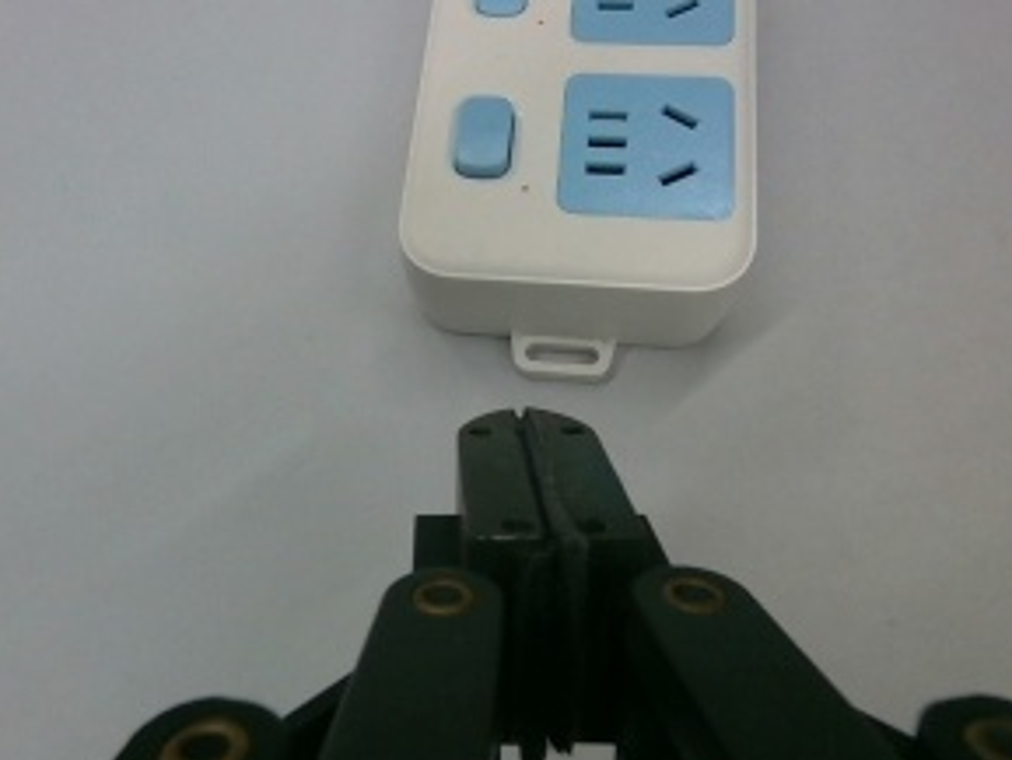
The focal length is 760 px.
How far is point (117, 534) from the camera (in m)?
0.17
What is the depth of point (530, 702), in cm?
8.1
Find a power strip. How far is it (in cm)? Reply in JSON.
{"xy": [579, 190], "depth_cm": 15.3}
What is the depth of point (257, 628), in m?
0.16
